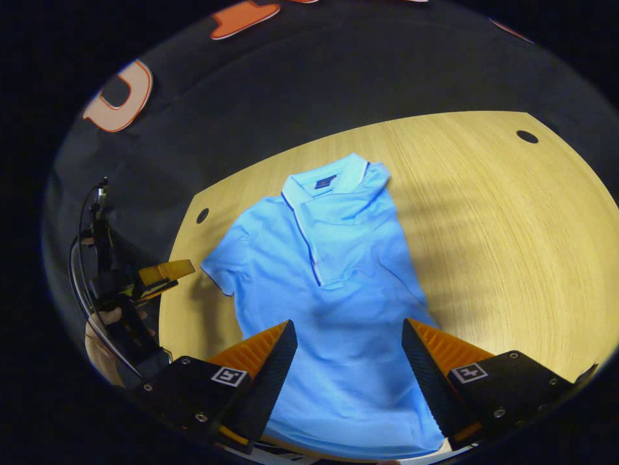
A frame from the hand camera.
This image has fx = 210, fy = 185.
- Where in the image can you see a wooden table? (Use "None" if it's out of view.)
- [510, 246]
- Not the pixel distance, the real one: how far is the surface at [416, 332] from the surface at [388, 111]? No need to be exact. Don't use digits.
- Forty-nine centimetres
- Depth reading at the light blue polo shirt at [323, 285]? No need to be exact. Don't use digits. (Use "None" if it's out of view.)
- Twenty-five centimetres
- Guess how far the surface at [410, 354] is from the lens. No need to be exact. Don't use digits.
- Ten centimetres
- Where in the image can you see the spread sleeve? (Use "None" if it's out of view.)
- [220, 264]
